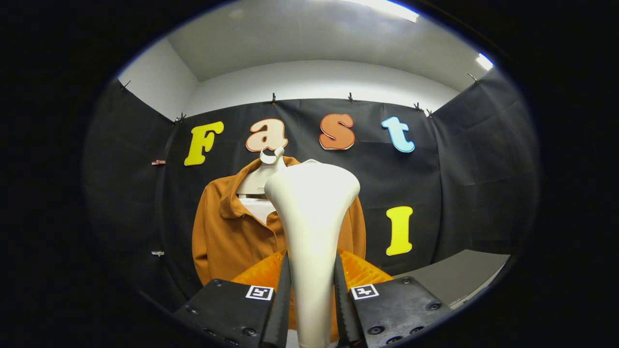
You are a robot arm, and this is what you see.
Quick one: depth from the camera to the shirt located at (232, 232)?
Roughly 31.9cm.
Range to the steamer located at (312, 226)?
Roughly 11.5cm.
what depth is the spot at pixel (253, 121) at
Roughly 84.2cm.
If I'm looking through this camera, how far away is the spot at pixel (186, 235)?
Roughly 65.1cm.
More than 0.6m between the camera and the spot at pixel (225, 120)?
Yes.
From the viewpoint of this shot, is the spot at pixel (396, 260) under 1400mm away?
Yes.
